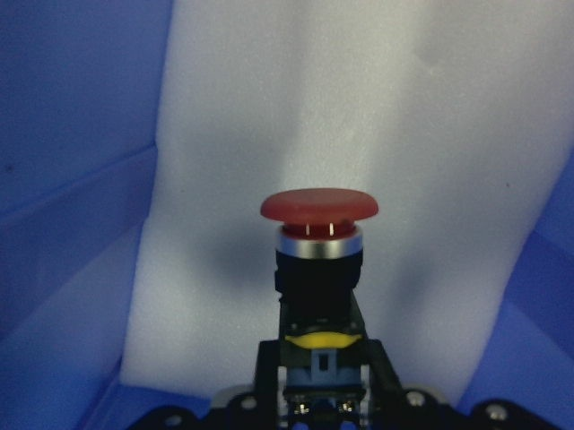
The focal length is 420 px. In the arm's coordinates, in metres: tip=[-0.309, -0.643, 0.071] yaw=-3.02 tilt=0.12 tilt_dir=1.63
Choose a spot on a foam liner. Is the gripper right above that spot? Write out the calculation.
Foam liner: pixel (431, 107)
Going straight down, the gripper lands at: (319, 365)
Error right in the picture ~ 0.050 m
Error up in the picture ~ 0.096 m
Picture right, in the arm's axes = (cos(yaw), sin(yaw)) = (cos(-3.02), sin(-3.02)) = (-0.993, -0.121)
Picture up, in the arm's axes = (-sin(yaw), cos(yaw)) = (0.121, -0.993)
Move = error right * picture right + error up * picture up = 0.050 * (-0.993, -0.121) + 0.096 * (0.121, -0.993) = (-0.038, -0.101) m
Target = tip + move = (-0.309, -0.643) + (-0.038, -0.101) = (-0.347, -0.744) m
Length of the move = sqrt((-0.038)**2 + (-0.101)**2) = 0.108 m
Lined up (within 0.02 m)? 0.108 >= 0.02, so no
